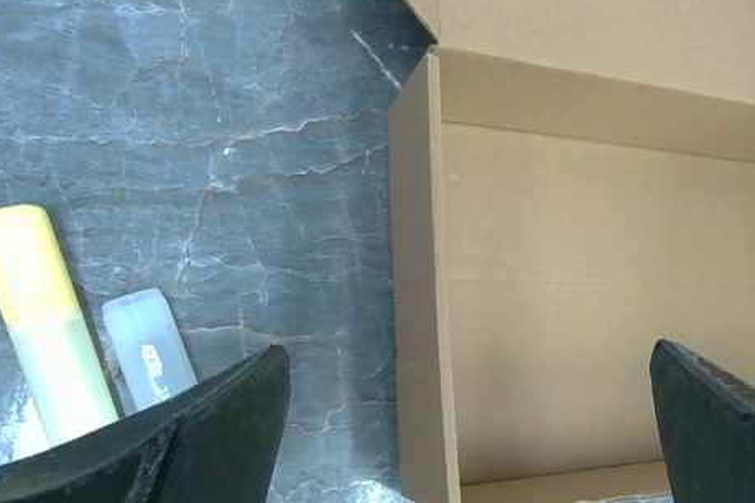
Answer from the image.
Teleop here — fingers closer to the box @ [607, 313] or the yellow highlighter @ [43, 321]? the yellow highlighter
